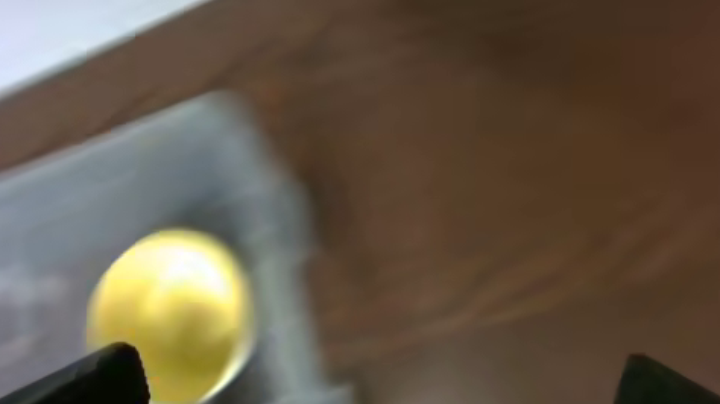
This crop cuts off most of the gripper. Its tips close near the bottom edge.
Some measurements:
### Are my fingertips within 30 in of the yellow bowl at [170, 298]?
yes

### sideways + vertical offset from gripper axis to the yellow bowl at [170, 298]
left 6.3 in / down 5.9 in

